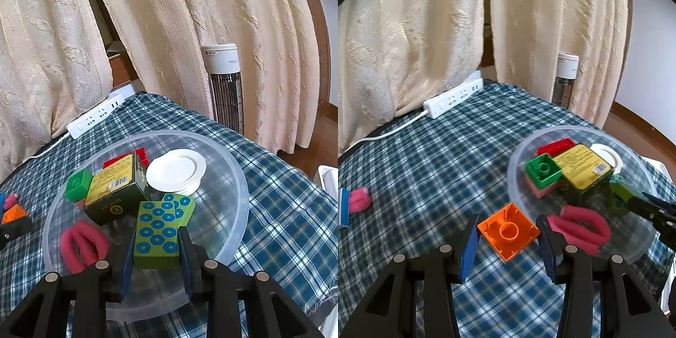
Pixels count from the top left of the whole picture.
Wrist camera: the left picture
Is distance camera to the yellow-labelled dark box near (115, 194) smaller than 370 millimetres? Reply YES or NO.
=> YES
How far off is the green block near (78, 184) from the spot at (279, 234) (millimetres)? Just the number.
=> 218
So how far away from us is the green block near (78, 184) in this picture (millimetres)? Just the number.
=> 185
what depth is the white lid near (174, 171) at
Report lengths in millimetres. Just the number.
=> 190
